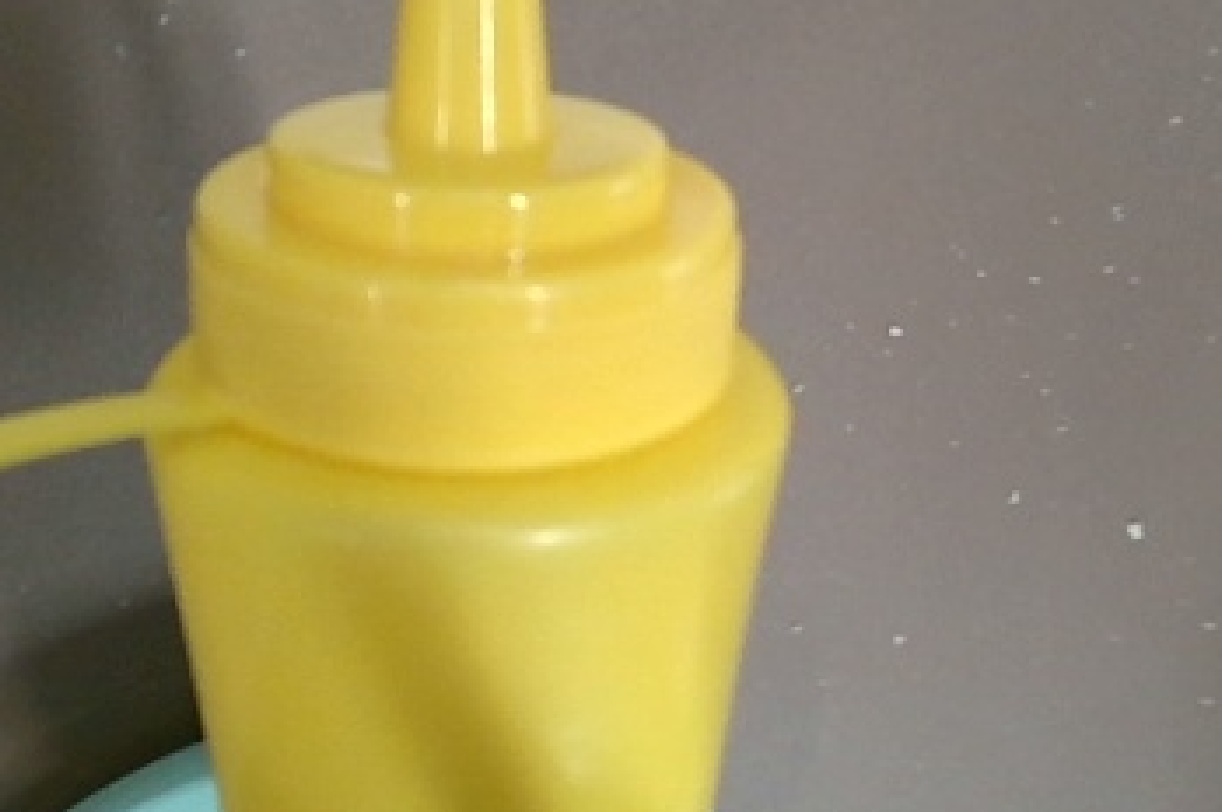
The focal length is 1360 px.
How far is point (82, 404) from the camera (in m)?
0.23
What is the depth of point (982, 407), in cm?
30.9
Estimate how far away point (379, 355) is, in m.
0.08
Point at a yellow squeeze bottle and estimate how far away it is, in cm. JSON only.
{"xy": [467, 502], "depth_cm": 8.1}
